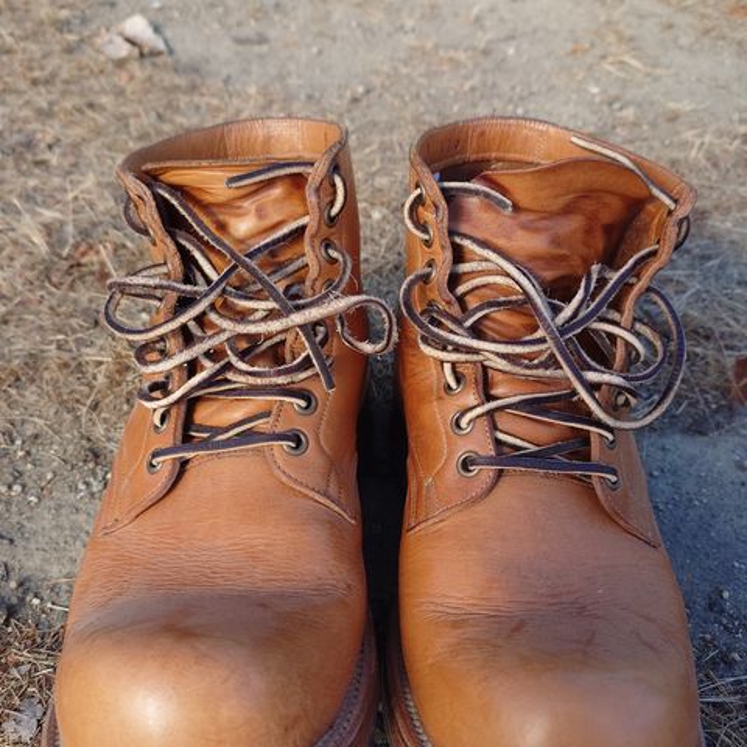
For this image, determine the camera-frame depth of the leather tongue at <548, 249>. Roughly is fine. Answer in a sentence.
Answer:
The leather tongue at <548, 249> has a depth from the camera of 449 mm.
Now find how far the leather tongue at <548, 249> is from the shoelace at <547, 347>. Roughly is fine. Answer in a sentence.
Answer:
Measured in 3D, the distance from the shoelace at <547, 347> to the leather tongue at <548, 249> is 38 mm.
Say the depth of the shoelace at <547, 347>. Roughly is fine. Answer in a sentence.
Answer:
From the look of it, the shoelace at <547, 347> is 435 mm from the camera.
